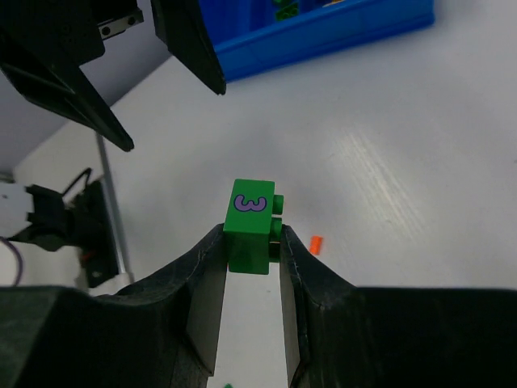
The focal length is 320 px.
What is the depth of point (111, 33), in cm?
21.6
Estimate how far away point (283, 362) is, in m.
0.396
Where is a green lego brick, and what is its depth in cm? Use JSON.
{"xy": [252, 226], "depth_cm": 13.1}
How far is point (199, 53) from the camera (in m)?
0.206
